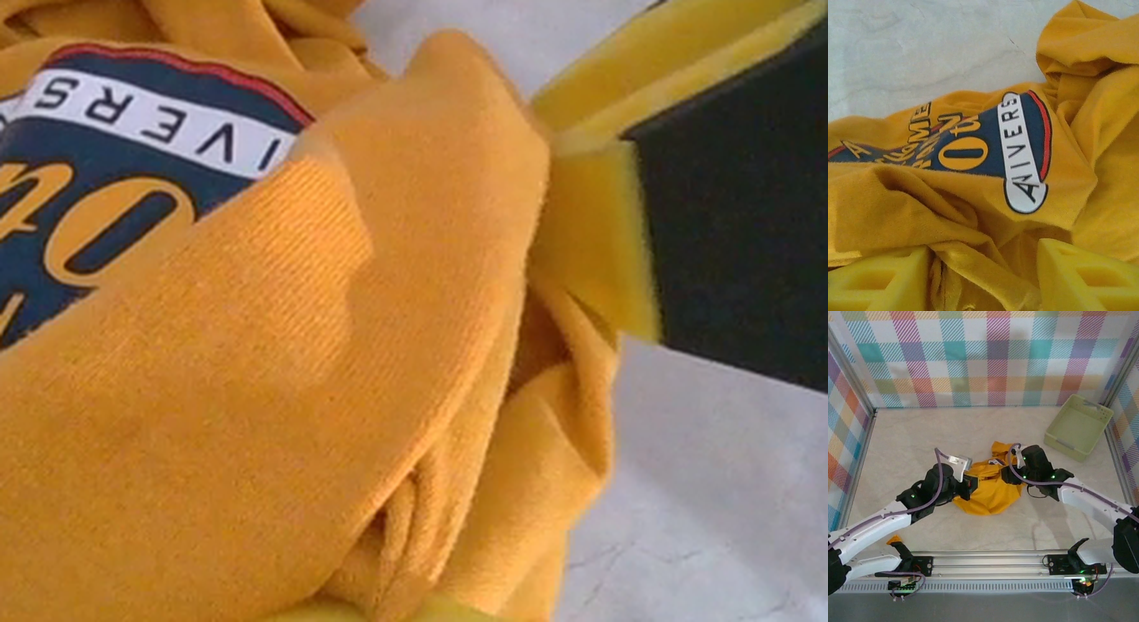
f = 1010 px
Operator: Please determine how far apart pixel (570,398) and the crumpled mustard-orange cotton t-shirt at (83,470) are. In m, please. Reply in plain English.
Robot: approx 0.09 metres
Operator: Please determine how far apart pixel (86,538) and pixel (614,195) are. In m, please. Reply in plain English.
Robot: approx 0.09 metres
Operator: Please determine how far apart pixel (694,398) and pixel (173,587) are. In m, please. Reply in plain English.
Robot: approx 0.33 metres
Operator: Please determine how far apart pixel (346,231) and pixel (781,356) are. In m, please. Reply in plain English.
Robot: approx 0.09 metres
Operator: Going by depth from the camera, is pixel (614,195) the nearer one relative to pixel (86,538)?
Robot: No
